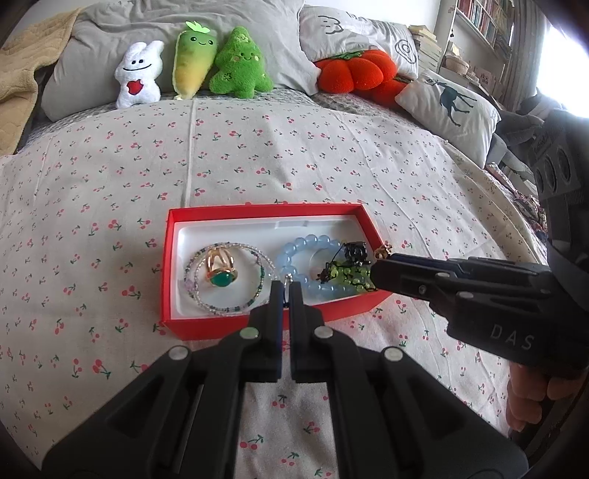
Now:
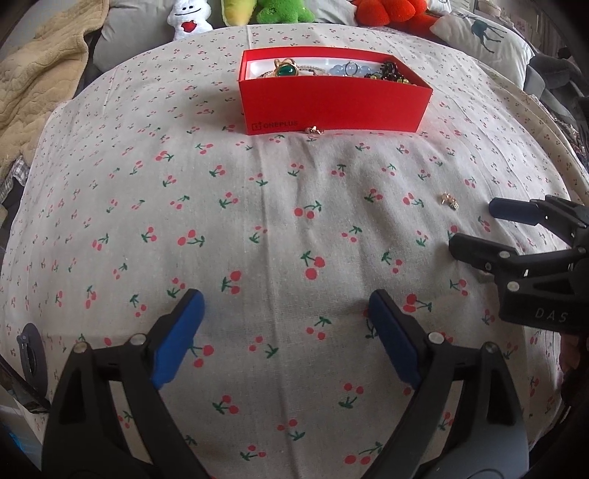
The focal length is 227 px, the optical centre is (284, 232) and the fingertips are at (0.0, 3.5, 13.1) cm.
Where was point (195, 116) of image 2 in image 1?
[121, 299]
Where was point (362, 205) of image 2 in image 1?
[300, 435]
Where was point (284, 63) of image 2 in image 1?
[217, 268]
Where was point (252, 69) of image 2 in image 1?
[180, 243]
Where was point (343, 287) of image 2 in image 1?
out of view
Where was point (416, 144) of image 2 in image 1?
[367, 341]
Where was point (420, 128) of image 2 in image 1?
[375, 304]
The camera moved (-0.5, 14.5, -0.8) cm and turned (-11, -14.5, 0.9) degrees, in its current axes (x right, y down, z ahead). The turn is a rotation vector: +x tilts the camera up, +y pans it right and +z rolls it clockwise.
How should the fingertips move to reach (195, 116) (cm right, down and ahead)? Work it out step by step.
Same point in image 1: (121, 299)
Lens distortion: too large to triangulate
Depth ~ 20.0 cm
Right of the camera ~ -9.2 cm
Down from the camera ~ -11.9 cm
Offset = (right, down, depth) - fingertips = (-9.2, -11.9, 20.0) - (0.0, 3.5, 13.1) = (-9.2, -15.4, 6.9) cm
Would closing now pinch that exact spot? no
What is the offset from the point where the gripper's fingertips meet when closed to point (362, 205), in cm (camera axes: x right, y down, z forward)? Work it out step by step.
Same point in image 1: (300, 435)
Lens distortion: too large to triangulate
Depth ~ 14.4 cm
Right of the camera ~ 5.2 cm
Down from the camera ~ -1.8 cm
Offset = (right, down, depth) - fingertips = (5.2, -1.8, 14.4) - (0.0, 3.5, 13.1) = (5.2, -5.3, 1.3) cm
Would closing now pinch that exact spot? no
